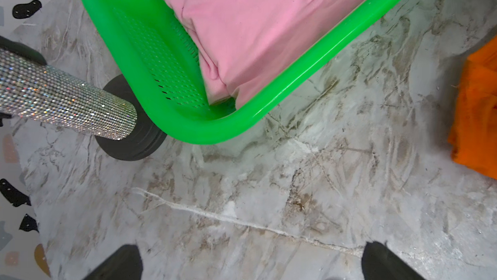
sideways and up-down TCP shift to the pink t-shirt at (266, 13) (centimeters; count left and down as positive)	-1.4, -7.7
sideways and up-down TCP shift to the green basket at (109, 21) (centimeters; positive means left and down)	14.2, -7.2
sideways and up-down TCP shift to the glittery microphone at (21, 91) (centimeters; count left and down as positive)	14.0, -4.4
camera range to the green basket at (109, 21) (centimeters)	22.1
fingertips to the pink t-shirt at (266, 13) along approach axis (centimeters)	22.6
